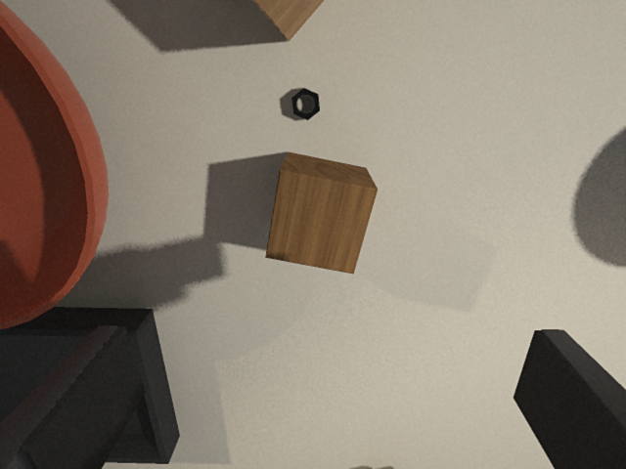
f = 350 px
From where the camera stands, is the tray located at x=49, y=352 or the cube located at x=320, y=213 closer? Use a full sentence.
Comparing the tray located at x=49, y=352 and the cube located at x=320, y=213, the smaller distance from the camera belongs to the cube.

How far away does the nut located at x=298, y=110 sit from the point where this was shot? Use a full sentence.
In this image, the depth of the nut located at x=298, y=110 is roughly 166 millimetres.

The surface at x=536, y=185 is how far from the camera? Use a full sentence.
The estimated depth of the surface at x=536, y=185 from the camera is 186 millimetres.

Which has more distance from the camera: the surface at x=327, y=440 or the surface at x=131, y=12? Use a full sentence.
From the camera's viewpoint, the farther of the surface at x=131, y=12 and the surface at x=327, y=440 is the surface at x=327, y=440.

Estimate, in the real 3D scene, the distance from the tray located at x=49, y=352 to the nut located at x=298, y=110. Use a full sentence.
The segment joining the tray located at x=49, y=352 and the nut located at x=298, y=110 has a length of 234 millimetres.

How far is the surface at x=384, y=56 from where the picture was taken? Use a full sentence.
The z-distance from the camera to the surface at x=384, y=56 is 162 millimetres.

